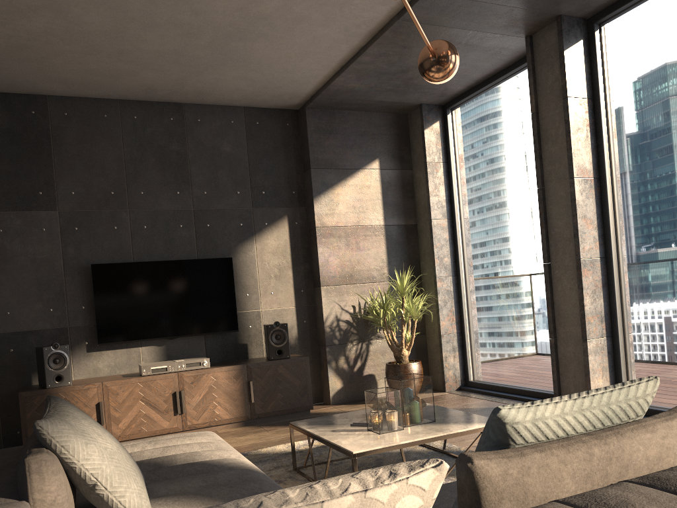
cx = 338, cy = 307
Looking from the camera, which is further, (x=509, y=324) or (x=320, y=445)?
(x=509, y=324)

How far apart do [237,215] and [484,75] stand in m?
2.68

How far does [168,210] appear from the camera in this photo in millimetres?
5498

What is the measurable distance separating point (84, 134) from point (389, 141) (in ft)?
9.87

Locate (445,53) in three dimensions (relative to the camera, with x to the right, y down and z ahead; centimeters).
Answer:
(48, -114, 262)

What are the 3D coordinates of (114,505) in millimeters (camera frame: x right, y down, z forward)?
(-711, 627, 1854)

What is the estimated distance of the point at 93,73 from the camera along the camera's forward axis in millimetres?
4751

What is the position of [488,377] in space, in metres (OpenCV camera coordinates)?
(1.51, 0.70, 5.89)

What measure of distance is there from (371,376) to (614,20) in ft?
12.3

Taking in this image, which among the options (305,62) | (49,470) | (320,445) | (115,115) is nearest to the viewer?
(49,470)

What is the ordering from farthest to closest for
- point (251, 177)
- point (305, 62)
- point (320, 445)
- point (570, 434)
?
point (251, 177)
point (305, 62)
point (320, 445)
point (570, 434)

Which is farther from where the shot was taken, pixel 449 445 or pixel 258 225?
pixel 258 225

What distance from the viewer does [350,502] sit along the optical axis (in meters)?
1.02

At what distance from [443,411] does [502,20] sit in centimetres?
291

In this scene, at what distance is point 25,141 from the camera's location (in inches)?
198

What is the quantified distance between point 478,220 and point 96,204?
11.9ft

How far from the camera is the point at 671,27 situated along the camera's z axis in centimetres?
385

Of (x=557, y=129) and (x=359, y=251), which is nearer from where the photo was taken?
(x=557, y=129)

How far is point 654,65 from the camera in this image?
398 centimetres

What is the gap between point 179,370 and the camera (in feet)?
16.5

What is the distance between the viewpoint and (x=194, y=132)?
561cm

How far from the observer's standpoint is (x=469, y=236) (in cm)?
598

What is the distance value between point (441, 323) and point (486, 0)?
308cm
